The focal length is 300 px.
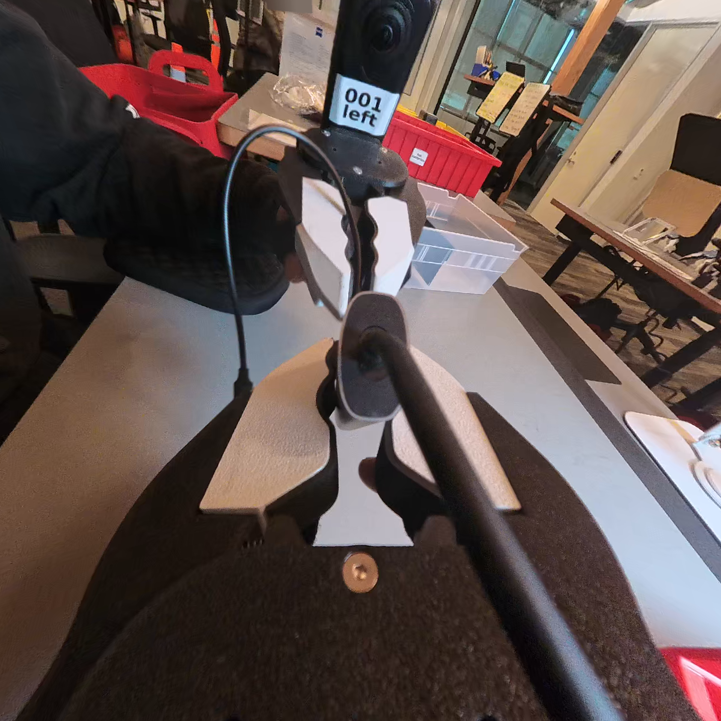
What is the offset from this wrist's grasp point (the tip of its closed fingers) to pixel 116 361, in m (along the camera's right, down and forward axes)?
(-0.193, 0.009, 0.096)

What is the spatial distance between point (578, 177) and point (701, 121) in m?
4.038

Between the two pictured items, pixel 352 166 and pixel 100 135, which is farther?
pixel 100 135

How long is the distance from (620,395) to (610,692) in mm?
553

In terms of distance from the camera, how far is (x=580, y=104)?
8.528 feet

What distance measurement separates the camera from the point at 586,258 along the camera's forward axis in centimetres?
442.6

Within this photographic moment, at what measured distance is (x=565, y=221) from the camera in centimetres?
195.4

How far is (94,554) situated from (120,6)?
5.406 meters

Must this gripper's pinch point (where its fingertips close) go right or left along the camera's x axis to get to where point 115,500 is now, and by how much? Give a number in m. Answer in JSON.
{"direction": "left", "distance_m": 0.145}

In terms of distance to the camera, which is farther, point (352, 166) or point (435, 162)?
point (435, 162)

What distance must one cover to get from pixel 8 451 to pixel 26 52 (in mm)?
278

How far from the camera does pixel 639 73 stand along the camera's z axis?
3920mm

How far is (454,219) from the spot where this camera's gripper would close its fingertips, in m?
0.584

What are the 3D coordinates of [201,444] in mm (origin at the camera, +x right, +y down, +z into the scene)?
(-41, 21, 77)

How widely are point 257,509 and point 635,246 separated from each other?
2.226 metres

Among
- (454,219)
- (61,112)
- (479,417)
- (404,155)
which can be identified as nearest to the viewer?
(479,417)

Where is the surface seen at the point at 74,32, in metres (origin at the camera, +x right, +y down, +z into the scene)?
(-0.656, -0.754, 0.694)

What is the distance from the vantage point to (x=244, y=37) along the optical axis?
89.27 inches

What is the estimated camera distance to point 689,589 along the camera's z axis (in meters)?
0.261

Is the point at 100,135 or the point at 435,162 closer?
the point at 100,135

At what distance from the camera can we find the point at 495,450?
76mm

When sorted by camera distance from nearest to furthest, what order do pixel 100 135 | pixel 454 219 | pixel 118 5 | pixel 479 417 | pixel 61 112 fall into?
pixel 479 417, pixel 61 112, pixel 100 135, pixel 454 219, pixel 118 5

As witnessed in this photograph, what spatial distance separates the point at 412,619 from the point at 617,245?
7.016 feet

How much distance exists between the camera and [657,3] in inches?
147.52

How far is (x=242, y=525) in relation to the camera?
0.060 meters

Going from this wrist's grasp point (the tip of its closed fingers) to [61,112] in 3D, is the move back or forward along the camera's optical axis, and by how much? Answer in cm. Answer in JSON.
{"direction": "forward", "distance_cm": 9.4}

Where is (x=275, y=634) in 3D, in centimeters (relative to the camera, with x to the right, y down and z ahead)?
(-1.2, 3.9, 4.3)
